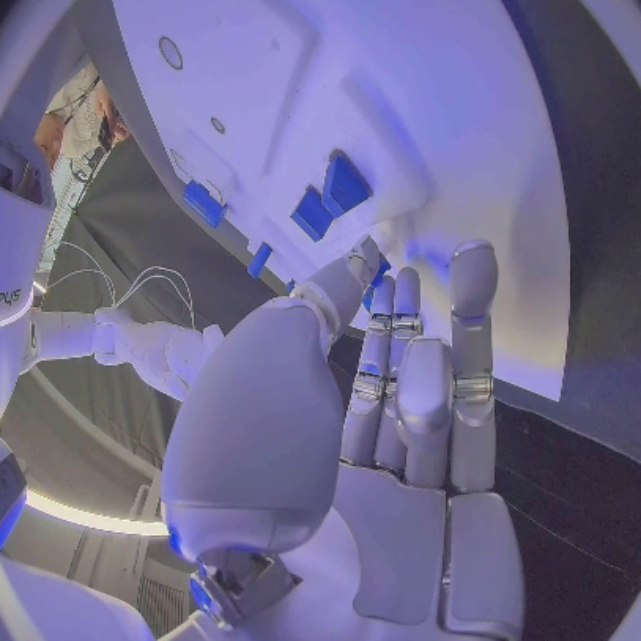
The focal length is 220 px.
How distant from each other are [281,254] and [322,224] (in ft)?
0.448

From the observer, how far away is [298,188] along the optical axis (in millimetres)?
131

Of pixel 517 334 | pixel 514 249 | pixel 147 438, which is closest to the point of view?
pixel 514 249

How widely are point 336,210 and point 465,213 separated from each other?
5.7cm

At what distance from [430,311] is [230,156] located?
0.618 ft

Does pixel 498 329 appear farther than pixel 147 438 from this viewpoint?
No

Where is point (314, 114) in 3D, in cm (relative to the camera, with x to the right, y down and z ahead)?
(-0.4, -7.6, 8.2)

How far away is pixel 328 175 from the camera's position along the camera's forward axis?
87 millimetres

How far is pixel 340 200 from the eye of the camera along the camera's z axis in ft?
0.285

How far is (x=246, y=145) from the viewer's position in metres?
0.122

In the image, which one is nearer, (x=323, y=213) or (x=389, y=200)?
(x=389, y=200)

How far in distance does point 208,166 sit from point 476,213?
0.698 ft

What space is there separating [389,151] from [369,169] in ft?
0.044

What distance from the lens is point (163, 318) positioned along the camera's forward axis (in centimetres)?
92.5

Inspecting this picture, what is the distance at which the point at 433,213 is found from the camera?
3.42 inches

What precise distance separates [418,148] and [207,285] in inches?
44.19

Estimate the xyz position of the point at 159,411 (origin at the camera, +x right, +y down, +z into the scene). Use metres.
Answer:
(-0.736, 0.315, 0.782)

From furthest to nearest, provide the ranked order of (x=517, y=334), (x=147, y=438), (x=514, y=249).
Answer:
(x=147, y=438)
(x=517, y=334)
(x=514, y=249)

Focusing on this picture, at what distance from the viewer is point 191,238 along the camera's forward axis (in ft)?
3.165

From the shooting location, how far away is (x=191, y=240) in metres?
0.964

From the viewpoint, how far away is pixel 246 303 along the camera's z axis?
42.04 inches

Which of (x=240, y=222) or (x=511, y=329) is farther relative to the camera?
(x=240, y=222)

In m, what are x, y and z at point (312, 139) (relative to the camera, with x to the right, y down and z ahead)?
(-0.004, -0.067, 0.087)
